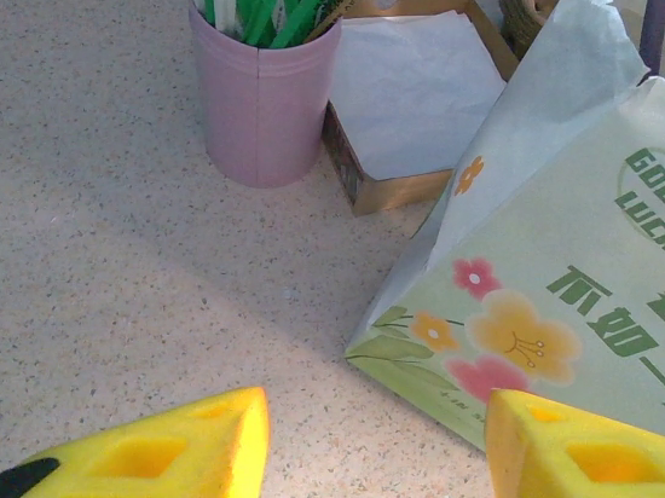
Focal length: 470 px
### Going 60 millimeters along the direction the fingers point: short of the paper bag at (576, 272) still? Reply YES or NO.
YES

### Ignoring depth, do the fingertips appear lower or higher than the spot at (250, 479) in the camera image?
higher

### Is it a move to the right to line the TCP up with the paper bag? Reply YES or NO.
YES

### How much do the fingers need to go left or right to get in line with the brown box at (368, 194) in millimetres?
8 millimeters left

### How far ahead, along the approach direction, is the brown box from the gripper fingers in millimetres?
307 millimeters

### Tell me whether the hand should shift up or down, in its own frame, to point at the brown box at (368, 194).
down

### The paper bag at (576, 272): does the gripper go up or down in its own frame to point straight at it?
down

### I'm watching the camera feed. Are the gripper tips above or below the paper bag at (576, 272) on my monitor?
below

